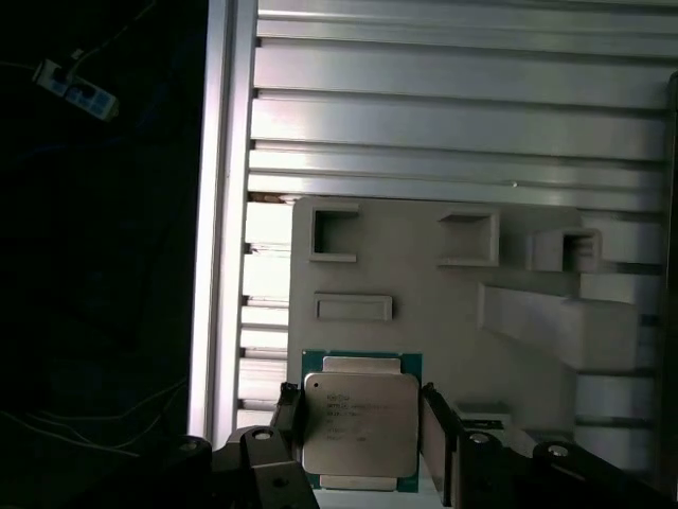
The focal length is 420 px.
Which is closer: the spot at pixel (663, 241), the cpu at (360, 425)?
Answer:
cpu at (360, 425)
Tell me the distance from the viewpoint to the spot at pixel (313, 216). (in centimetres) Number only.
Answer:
27.5
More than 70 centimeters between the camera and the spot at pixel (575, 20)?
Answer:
nope
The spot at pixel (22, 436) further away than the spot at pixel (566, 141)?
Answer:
yep
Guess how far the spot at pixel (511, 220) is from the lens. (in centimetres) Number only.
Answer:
31.2
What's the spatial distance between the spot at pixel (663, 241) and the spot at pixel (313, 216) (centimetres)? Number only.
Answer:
26.0
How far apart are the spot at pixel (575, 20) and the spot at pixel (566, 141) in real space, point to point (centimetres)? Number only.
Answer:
9.3
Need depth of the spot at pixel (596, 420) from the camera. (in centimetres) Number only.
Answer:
31.8
